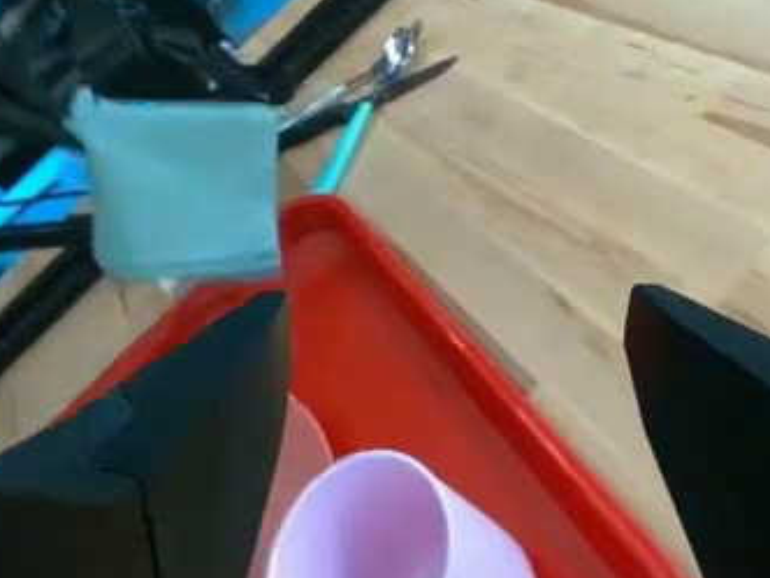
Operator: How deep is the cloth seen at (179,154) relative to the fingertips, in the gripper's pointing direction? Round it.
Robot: 38 cm
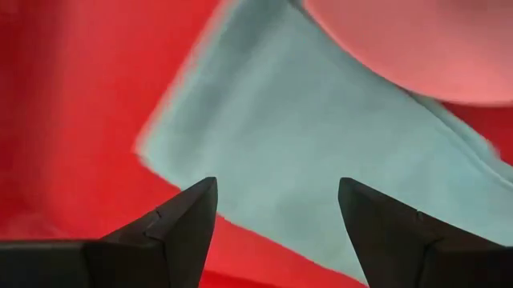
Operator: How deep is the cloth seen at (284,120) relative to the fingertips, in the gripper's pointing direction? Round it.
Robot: 4 cm
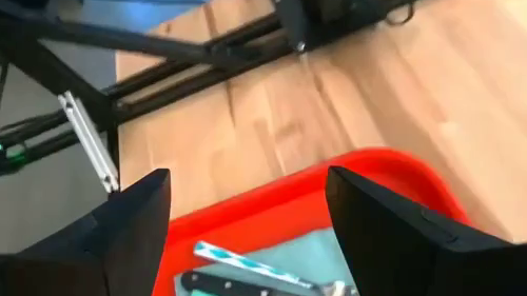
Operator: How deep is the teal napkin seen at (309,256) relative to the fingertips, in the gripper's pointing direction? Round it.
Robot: 18 cm
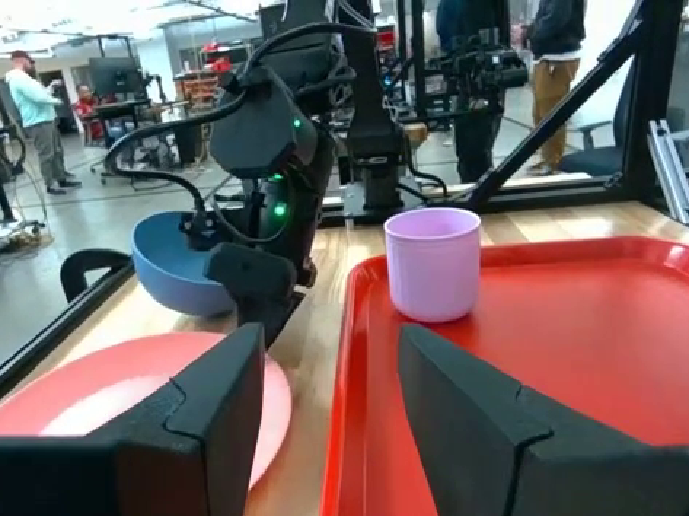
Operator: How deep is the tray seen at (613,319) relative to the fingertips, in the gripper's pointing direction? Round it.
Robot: 27 cm
